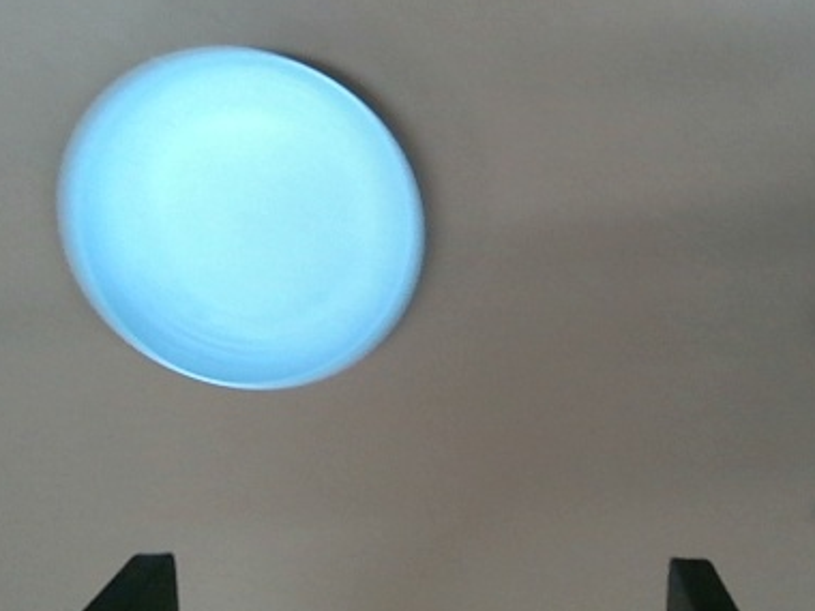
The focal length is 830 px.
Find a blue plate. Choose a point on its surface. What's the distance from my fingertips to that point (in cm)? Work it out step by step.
Where the fingertips would meet: pixel (422, 606), depth ≈ 16.4 cm
Blue plate: pixel (241, 217), depth ≈ 48.8 cm
Forward = object depth - fingertip depth = 48.8 - 16.4 = 32.4 cm
Right of the fingertips ≈ -12.7 cm
Down from the fingertips ≈ -10.6 cm
Straight-line distance = sqrt(forward^2 + right^2 + down^2) = sqrt(32.4^2 + (-12.7)^2 + (-10.6)^2) = 36.4 cm
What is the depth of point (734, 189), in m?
0.510
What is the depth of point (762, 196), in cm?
51.2
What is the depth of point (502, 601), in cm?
60.1
